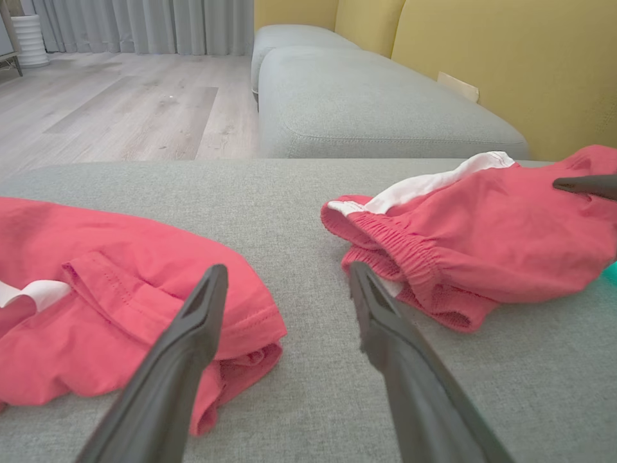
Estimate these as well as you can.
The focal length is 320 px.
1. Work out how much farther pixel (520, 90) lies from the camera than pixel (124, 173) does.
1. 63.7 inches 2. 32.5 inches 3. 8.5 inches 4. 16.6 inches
4
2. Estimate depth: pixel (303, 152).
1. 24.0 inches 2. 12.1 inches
1
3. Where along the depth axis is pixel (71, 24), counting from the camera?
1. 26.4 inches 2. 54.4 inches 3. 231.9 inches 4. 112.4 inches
4
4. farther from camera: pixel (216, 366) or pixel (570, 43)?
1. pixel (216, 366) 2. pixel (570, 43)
2
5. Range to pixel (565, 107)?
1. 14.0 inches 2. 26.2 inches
2
